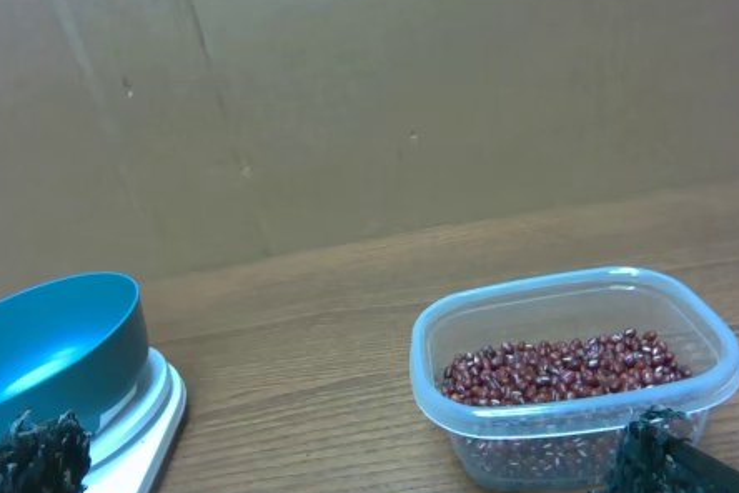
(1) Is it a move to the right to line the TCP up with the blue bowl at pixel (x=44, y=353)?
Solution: no
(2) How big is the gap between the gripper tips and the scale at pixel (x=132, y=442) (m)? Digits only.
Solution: 0.316
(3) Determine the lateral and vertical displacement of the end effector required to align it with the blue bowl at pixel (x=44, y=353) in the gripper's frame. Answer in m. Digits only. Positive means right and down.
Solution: [-0.252, 0.186]
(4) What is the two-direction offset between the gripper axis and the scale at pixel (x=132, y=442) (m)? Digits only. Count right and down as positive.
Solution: [-0.149, 0.194]
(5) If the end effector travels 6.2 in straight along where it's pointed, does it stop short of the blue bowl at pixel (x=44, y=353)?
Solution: yes
